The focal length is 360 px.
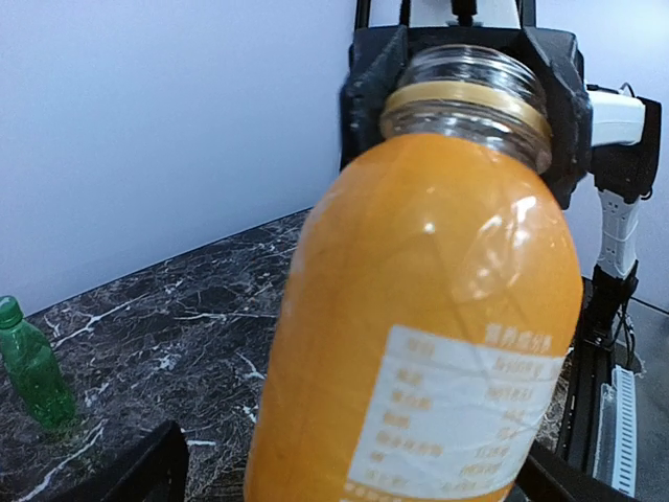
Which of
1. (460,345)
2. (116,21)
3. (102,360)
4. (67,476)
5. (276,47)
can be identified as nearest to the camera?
(460,345)

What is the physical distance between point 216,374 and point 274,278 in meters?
0.245

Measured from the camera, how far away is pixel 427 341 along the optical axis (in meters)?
0.051

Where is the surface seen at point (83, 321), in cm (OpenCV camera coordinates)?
(-37.4, 10.7, 45.9)

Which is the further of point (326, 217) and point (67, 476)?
point (67, 476)

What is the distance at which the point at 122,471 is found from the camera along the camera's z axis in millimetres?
62

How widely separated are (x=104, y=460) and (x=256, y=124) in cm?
70.3

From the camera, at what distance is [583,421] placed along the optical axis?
354 millimetres

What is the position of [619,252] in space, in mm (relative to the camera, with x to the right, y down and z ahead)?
(456, 0, 427)

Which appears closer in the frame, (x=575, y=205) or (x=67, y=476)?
(x=67, y=476)

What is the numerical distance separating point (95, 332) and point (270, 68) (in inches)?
25.15

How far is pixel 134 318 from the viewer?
487 millimetres

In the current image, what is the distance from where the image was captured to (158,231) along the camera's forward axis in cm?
65.1

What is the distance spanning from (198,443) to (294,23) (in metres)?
0.845

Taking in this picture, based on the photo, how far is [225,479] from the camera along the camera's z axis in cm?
29.0

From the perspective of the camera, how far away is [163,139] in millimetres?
594

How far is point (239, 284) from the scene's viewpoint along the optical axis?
23.76 inches
